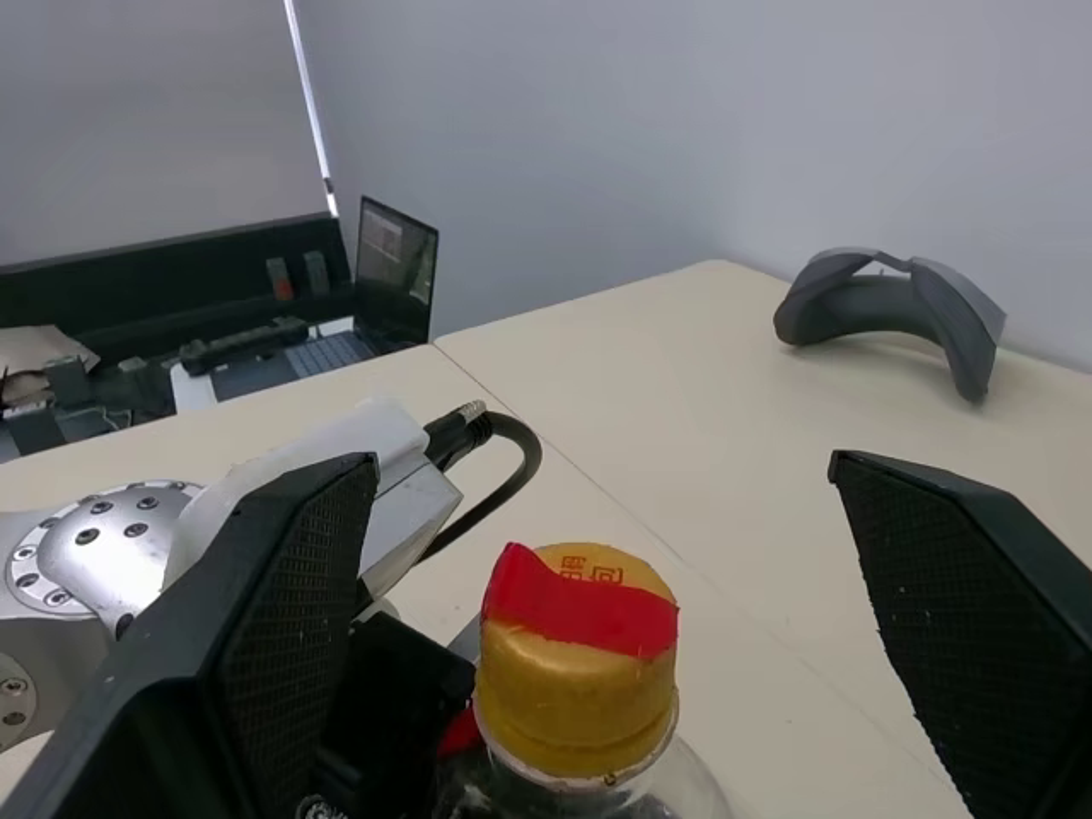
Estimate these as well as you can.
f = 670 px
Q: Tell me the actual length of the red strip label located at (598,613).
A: Around 2.7 cm
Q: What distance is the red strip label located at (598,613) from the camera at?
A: Around 9.2 cm
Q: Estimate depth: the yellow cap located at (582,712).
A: Around 8.5 cm
